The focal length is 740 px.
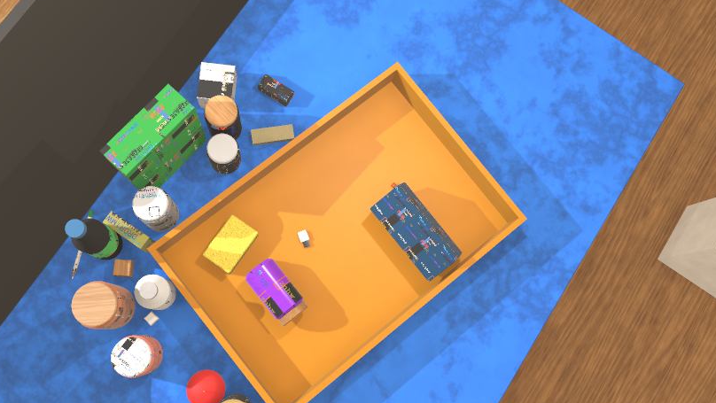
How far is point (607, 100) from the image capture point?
1587 millimetres

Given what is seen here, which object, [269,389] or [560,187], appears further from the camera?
[560,187]

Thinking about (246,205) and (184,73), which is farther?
(184,73)

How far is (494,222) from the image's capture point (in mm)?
1511

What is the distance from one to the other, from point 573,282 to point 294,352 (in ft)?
3.969

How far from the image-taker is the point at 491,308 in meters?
1.483

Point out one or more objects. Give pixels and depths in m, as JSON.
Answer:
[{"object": "box", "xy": [416, 231], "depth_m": 1.404}, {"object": "bottle", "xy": [94, 238], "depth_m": 1.261}, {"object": "jar", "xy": [136, 355], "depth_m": 1.278}]

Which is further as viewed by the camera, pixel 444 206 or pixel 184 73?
pixel 184 73

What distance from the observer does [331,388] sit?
1.424 metres

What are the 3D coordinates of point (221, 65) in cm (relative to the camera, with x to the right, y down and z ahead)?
(-26.5, -26.3, 143.8)

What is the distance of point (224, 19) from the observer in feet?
7.200

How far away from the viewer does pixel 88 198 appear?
2.068 m

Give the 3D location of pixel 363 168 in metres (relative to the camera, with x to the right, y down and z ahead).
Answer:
(0.012, -0.066, 1.501)

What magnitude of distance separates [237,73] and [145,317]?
0.514m

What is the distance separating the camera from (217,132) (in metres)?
1.396

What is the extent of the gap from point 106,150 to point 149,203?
12.5 cm

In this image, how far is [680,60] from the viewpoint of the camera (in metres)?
2.505

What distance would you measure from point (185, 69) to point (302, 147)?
2.662 feet
